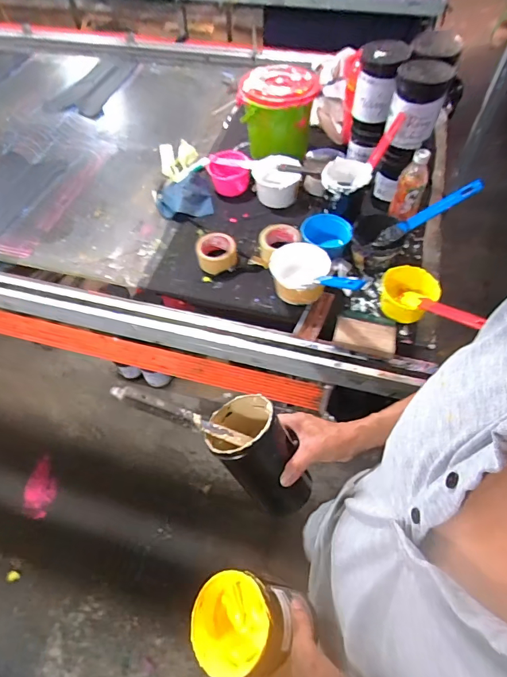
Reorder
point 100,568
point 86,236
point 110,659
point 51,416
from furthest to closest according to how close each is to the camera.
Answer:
point 51,416
point 100,568
point 110,659
point 86,236

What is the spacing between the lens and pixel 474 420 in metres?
0.27

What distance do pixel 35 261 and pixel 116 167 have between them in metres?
0.36

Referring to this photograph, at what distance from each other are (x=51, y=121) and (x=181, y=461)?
3.988 feet

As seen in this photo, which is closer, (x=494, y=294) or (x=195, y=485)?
(x=195, y=485)

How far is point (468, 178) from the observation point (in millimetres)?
1586

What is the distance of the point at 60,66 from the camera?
4.950ft

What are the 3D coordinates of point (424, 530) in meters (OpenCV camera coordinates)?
(0.120, 0.135, 0.283)

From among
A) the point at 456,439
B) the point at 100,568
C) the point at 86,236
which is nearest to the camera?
the point at 456,439

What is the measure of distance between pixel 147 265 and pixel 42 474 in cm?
98.4

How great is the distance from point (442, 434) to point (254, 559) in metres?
1.23

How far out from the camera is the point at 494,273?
5.961 feet

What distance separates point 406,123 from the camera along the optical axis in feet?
2.70

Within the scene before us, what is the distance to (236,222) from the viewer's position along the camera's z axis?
40.90 inches

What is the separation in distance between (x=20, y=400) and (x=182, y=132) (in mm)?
1176

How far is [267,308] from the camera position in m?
0.89

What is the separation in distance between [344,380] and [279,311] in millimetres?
207

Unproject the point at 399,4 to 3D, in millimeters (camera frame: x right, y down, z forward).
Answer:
(517, -1185, 1435)

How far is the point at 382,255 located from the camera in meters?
0.88

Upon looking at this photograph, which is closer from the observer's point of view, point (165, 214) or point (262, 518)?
point (165, 214)

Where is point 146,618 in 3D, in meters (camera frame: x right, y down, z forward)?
(-0.328, 0.854, 1.233)

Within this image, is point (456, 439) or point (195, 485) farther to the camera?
point (195, 485)

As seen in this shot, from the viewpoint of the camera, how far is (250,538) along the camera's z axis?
134.7 centimetres
